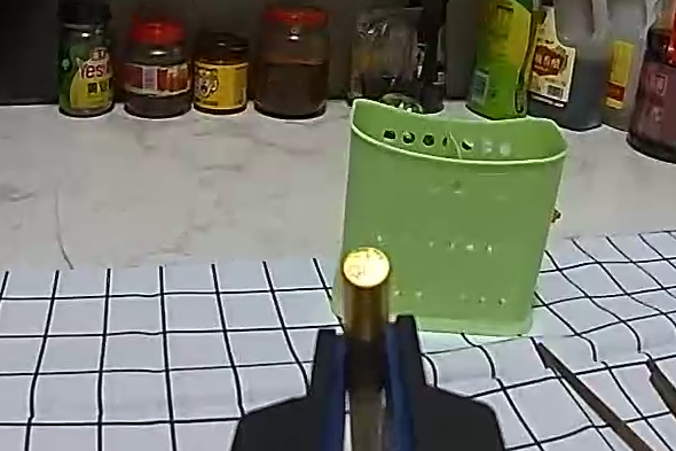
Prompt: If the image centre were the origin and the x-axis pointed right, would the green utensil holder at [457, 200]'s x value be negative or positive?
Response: positive

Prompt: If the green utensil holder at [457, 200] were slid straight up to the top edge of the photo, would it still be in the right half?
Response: yes

